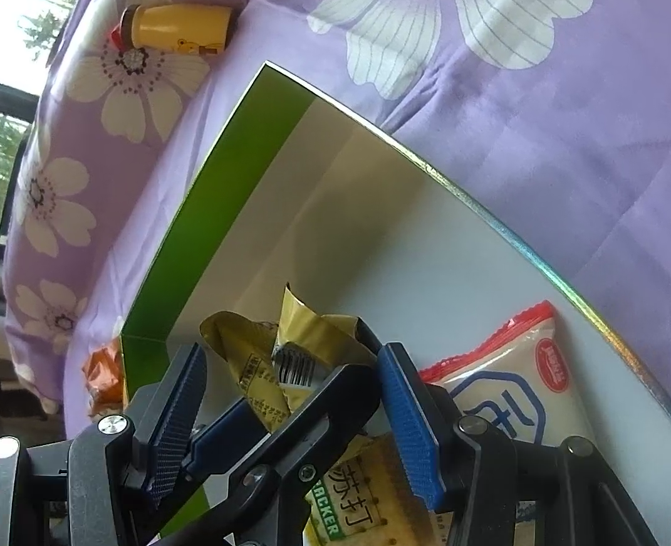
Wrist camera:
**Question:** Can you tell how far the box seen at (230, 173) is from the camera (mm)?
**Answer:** About 192 mm.

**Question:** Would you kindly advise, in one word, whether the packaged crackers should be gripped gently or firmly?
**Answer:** Gently

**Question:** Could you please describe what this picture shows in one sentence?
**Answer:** A black gripper with blue finger pads reaches into an open box holding several wrapped snack packets, on a purple cloth with white flowers.

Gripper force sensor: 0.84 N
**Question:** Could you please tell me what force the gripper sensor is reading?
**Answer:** 0.84 N

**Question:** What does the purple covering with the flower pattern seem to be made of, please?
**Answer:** Fabric

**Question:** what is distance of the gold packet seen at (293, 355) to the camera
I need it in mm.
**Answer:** About 118 mm.

